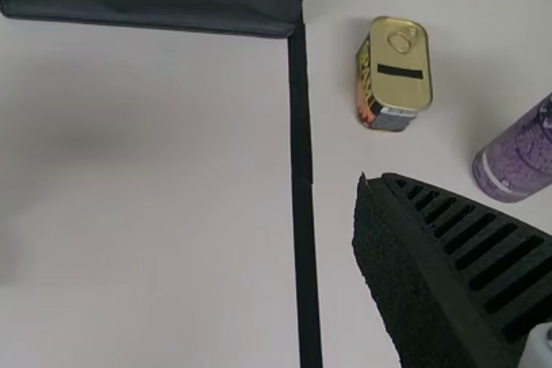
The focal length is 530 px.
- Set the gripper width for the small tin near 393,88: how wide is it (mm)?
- about 63 millimetres
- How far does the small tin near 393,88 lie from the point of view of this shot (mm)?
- about 473 millimetres
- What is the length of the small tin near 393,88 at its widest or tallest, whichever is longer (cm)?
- about 10.8 centimetres
